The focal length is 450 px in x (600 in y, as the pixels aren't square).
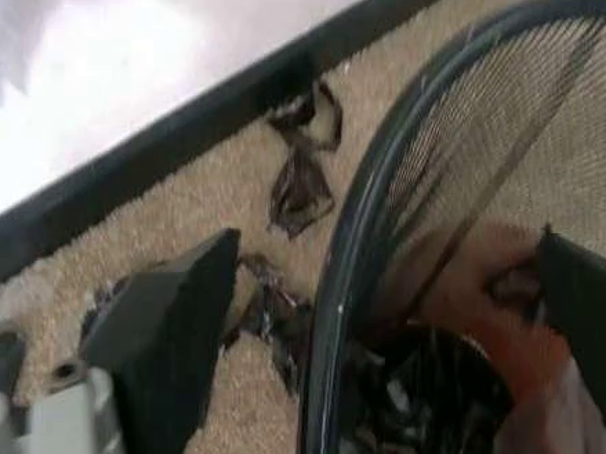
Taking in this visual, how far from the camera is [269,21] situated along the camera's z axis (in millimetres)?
341

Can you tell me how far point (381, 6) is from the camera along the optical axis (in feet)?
1.378

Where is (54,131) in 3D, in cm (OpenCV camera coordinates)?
(-14.8, -4.3, 28.6)

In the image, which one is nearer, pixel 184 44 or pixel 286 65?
pixel 184 44

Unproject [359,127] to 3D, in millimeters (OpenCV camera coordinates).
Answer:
(55, -71, 429)

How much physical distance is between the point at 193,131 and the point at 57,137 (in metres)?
0.100

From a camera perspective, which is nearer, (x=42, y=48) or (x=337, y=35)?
(x=42, y=48)

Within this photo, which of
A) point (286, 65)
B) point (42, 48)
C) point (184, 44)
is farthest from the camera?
point (286, 65)

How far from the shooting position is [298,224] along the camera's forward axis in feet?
1.281

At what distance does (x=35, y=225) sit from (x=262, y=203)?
0.163 metres

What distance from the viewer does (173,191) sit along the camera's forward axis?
380 mm

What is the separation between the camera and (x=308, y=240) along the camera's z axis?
1.277 feet

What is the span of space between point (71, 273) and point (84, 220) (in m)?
0.032

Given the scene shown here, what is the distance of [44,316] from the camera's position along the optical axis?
338 mm

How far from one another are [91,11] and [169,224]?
0.149 metres

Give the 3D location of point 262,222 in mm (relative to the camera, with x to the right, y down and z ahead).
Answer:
(-33, -3, 386)

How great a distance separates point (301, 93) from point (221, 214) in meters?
0.117

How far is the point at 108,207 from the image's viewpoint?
1.177 feet

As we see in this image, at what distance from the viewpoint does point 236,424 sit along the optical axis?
33.3 cm

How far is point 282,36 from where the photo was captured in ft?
1.195

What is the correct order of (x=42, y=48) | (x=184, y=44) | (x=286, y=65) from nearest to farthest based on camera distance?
(x=42, y=48) < (x=184, y=44) < (x=286, y=65)

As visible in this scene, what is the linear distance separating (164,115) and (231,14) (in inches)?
2.94

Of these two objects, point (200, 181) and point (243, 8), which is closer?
point (243, 8)
